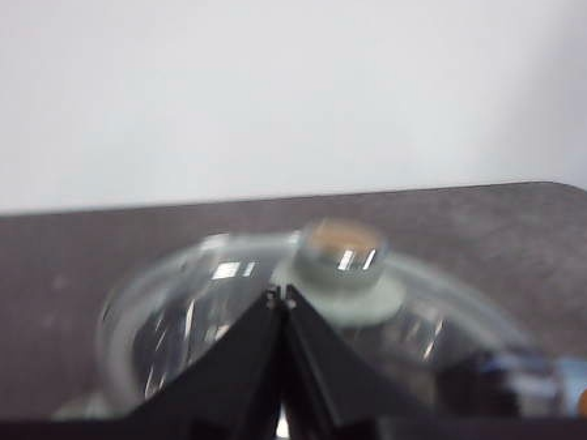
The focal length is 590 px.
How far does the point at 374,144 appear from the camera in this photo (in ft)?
3.22

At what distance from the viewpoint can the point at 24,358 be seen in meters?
0.51

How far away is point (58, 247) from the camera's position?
27.23 inches

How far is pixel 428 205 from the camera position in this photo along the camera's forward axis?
3.177 ft

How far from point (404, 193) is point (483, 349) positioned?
66.0 cm

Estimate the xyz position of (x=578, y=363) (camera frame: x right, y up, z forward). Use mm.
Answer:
(266, -134, 572)

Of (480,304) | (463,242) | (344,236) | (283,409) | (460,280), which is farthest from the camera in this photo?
(463,242)

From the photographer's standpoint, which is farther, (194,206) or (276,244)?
(194,206)

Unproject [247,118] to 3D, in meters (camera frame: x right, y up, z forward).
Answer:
(-0.067, 0.150, 0.864)

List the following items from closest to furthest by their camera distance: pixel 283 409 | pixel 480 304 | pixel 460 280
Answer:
pixel 283 409 < pixel 480 304 < pixel 460 280

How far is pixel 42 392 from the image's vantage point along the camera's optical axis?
0.47m

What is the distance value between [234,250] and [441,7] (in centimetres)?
67.7

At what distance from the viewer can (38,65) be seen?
2.337 ft

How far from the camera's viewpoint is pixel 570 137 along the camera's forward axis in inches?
45.31

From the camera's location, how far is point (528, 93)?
3.488 feet

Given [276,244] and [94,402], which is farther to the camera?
[276,244]

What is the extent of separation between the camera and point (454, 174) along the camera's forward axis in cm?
108.4

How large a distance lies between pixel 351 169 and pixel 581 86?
0.48 m

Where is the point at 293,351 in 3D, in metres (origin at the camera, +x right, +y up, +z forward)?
(0.000, -0.022, 0.102)

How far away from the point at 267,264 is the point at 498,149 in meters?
0.82

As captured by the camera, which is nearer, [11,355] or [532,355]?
[532,355]

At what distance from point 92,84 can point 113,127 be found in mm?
64

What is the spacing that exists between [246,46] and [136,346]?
580mm
